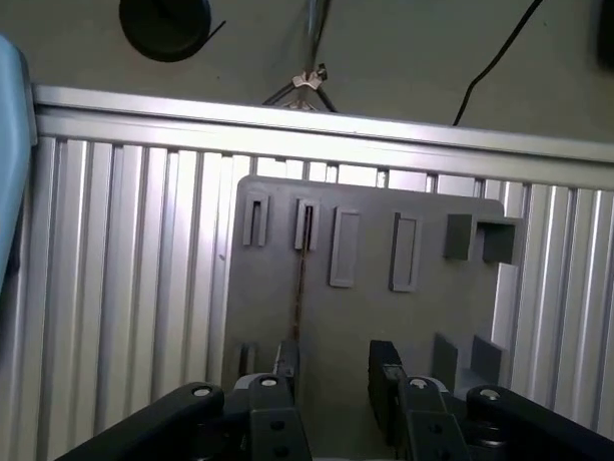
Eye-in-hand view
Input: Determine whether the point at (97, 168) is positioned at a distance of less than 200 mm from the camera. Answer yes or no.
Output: No
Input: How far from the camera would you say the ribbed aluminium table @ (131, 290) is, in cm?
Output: Approximately 29.1 cm
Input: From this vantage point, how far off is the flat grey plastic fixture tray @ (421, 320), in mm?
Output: Approximately 304 mm
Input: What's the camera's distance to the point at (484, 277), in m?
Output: Approximately 0.310 m
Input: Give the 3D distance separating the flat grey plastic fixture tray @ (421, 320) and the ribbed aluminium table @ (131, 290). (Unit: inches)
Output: Approximately 8.6 in
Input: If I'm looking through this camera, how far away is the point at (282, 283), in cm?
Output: Approximately 29.3 cm
